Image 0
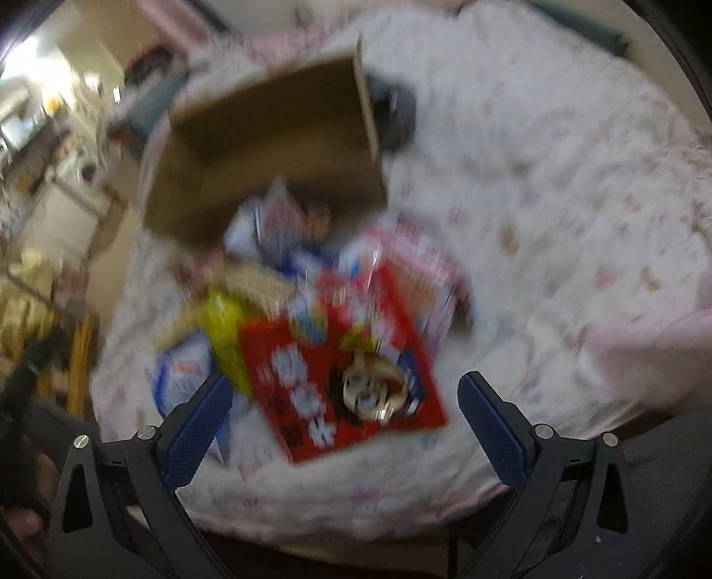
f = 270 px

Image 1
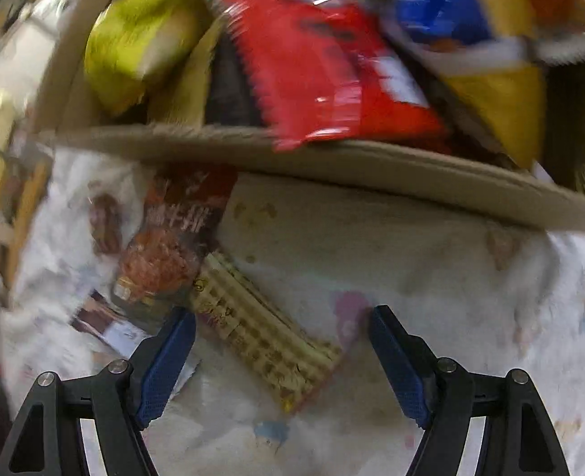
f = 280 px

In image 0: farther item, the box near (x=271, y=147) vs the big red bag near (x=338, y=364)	the box
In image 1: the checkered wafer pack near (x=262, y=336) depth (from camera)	11.4 centimeters
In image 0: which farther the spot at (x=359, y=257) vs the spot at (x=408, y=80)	the spot at (x=408, y=80)
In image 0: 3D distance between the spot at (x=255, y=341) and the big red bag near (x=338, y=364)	5.0 centimeters
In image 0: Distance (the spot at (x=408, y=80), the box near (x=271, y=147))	28.5 centimeters
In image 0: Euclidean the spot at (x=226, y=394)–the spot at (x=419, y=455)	13.3 centimeters
